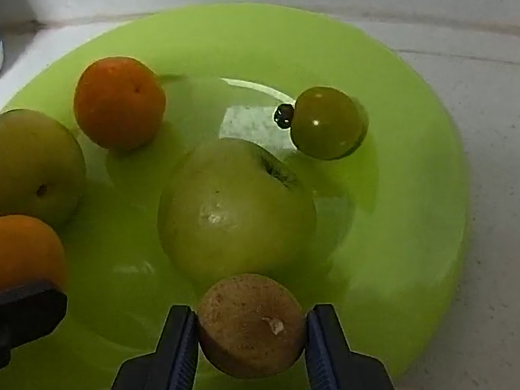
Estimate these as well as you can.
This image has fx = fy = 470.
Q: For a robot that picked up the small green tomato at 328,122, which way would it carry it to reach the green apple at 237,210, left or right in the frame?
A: left
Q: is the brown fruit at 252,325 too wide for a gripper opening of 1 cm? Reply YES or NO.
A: YES
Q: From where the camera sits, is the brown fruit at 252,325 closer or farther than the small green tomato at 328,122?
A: closer
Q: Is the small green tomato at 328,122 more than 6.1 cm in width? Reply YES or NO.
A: NO
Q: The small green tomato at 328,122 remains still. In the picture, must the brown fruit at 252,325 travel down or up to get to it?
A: up
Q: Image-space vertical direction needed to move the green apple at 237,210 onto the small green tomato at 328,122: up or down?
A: up
